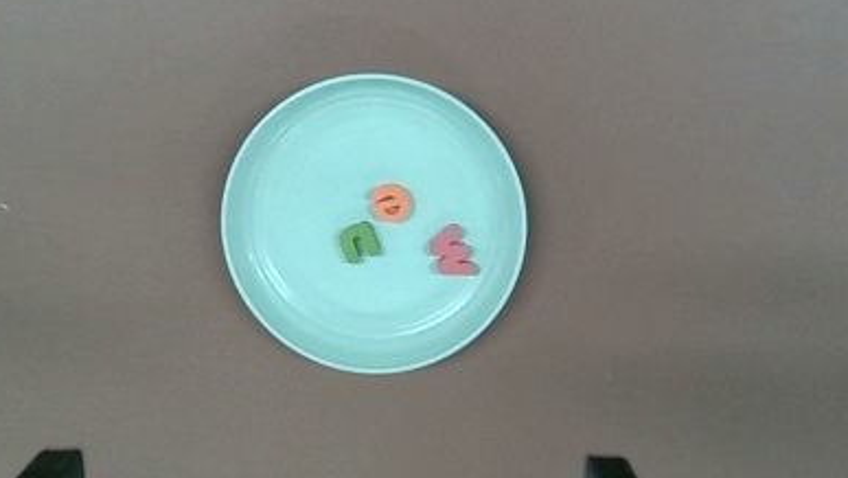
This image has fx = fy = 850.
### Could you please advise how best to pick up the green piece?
Pinch it gently by its sides

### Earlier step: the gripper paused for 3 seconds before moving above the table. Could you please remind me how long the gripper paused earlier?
3 seconds

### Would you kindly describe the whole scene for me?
A round turquoise plate rests on a plain brownish-grey surface. Three small letter-shaped pieces, one orange, one green and one pink, lie on it. Two dark gripper tips show at the bottom edge of the photo.

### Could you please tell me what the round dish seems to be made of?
Glossy plastic or glazed ceramic

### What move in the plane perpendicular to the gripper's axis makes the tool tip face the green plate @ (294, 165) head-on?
2.1 inches to the left, 0.5 inches up

